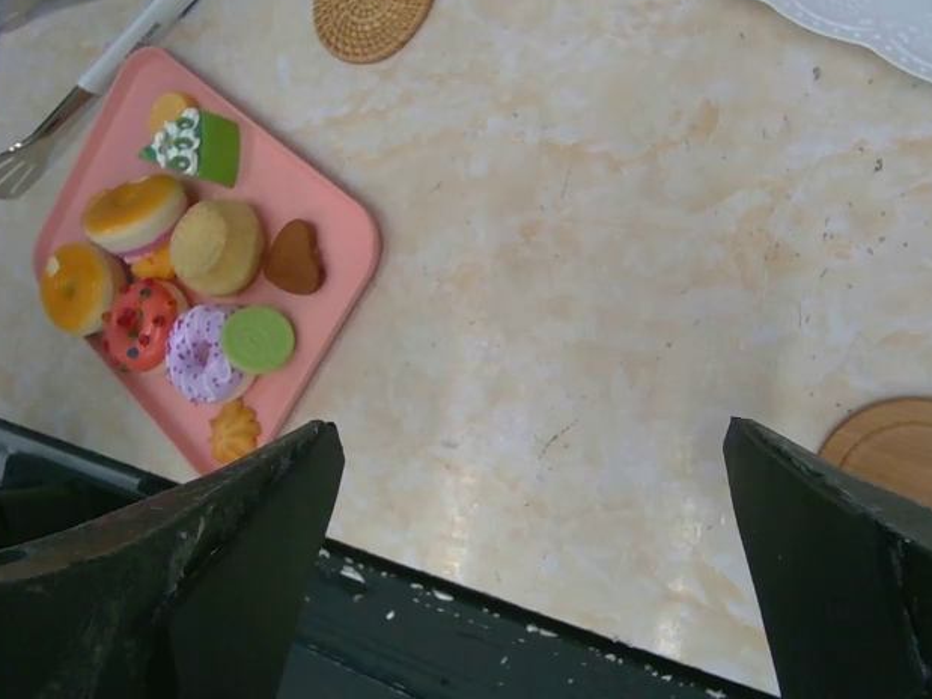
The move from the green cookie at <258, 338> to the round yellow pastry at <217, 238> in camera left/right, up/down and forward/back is 28 millimetres to the left, 64 millimetres up and 2 millimetres forward.
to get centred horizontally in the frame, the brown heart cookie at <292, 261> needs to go right.
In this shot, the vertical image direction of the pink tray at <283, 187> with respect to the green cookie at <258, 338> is up.
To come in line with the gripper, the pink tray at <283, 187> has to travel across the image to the right.
